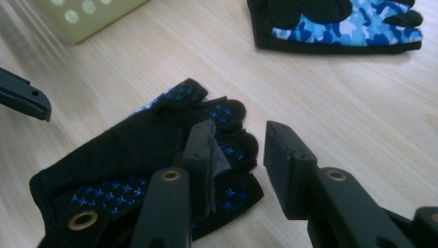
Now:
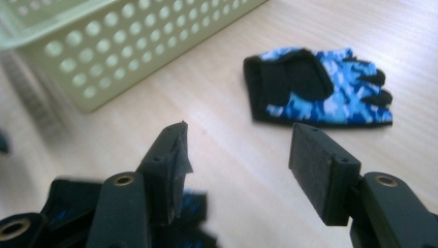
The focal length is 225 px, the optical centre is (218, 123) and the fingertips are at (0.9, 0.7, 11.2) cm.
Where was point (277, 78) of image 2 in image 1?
out of view
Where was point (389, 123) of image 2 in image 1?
[418, 43]
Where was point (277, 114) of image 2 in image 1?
[284, 37]
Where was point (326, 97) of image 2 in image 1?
[343, 19]
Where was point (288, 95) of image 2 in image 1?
[298, 17]
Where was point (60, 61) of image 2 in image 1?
out of view
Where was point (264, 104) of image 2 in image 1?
[269, 28]
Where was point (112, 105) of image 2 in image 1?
[99, 37]
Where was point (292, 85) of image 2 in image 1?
[303, 7]
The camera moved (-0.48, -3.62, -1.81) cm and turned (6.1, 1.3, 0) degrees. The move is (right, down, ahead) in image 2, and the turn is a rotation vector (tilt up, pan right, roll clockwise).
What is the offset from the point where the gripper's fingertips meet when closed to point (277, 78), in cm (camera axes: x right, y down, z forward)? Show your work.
Match in image 1: out of view, so can't triangulate
Depth by eye ≈ 19.6 cm
Right of the camera = (x − centre x) × depth / focal length = (277 − 218) × 19.6 / 225 = 5.1 cm
Down from the camera = (y − centre y) × depth / focal length = (78 − 123) × 19.6 / 225 = -3.9 cm
From the fingertips = (right, down, depth) − fingertips = (5.1, -3.9, 19.6) − (0.9, 0.7, 11.2) = (4.2, -4.6, 8.4) cm
Would the fingertips close on that exact spot? no
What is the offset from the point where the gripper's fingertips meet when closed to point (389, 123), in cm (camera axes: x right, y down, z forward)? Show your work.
Match in image 1: (418, 43)
Lens distortion: small
Corrected for the turn = (418, 43) rotated by (-6.1, -1.3, 0) degrees = (403, 70)
Shift in y = 70 − 123 = -53 px
Pixels from centre = 70 − 123 = -53 px
Depth = (focal length × move down − pixels from centre × move ahead) / shift = (225 × (-3.62) − (-53) × (-1.81)) / (-53) = (-814.5 − 95.93) / (-53) = -910.43 / (-53) = 17.2 cm
Right of the camera = (x − centre x) × depth / focal length = (389 − 218) × 17.2 / 225 = 13.1 cm
Down from the camera = (y − centre y) × depth / focal length = (123 − 123) × 17.2 / 225 = 0.0 cm
From the fingertips = (right, down, depth) − fingertips = (13.1, 0.0, 17.2) − (0.9, 0.7, 11.2) = (12.2, -0.7, 6.0) cm
Would the fingertips close on that exact spot? no
